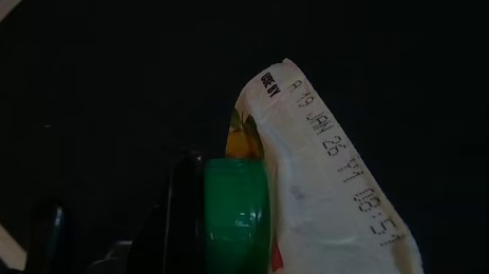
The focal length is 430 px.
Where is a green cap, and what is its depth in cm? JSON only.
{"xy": [236, 182], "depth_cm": 8.2}
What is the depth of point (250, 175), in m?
0.084
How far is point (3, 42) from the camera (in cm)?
71.0
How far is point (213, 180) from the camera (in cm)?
8.3
